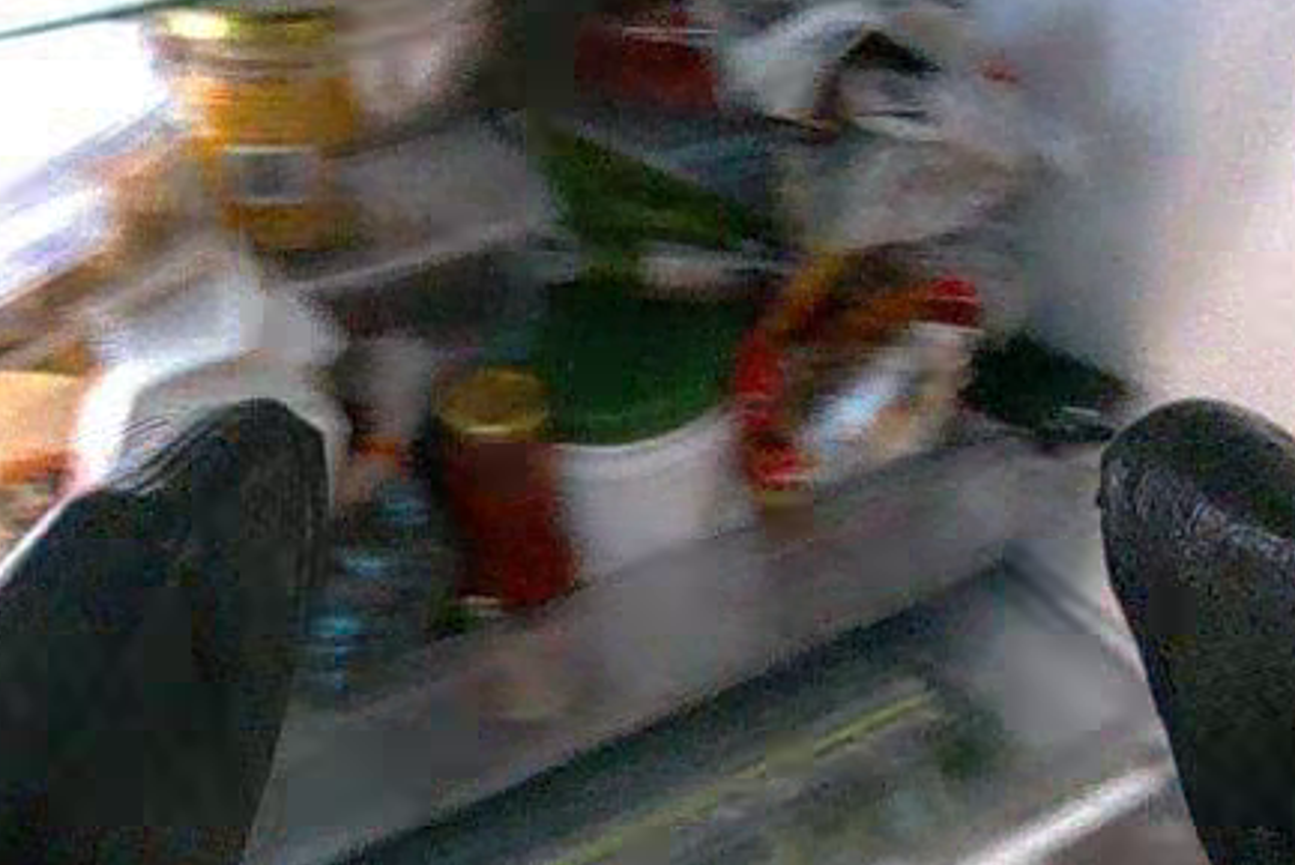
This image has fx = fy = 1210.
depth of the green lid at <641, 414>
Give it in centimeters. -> 47.5
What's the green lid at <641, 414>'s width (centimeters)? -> 8.1
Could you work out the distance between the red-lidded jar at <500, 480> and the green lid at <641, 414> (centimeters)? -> 6.2
